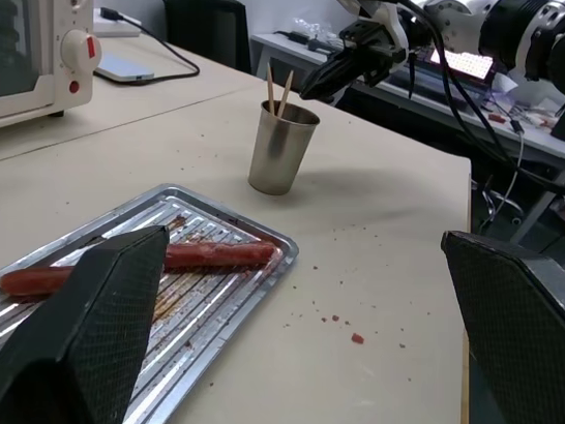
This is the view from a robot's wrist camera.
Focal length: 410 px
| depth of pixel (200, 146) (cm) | 49 |
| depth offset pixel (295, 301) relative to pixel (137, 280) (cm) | 22 |
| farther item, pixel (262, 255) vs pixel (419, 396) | pixel (262, 255) |
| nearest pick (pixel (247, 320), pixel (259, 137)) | pixel (247, 320) |
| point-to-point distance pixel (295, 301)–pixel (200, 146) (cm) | 26 |
